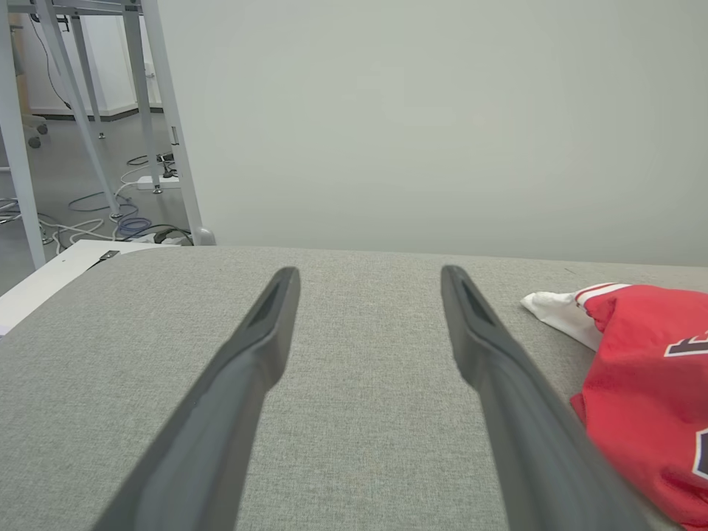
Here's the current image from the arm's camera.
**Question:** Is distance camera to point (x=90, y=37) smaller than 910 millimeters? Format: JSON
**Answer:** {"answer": false}

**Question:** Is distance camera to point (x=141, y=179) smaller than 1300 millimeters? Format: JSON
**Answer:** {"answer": false}

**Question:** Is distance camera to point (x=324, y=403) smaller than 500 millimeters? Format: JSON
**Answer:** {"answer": true}

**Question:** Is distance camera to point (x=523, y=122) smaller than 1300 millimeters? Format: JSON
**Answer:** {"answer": true}

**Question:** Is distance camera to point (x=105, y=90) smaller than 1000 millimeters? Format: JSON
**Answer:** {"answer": false}

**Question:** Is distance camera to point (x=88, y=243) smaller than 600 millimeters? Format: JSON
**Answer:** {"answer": false}

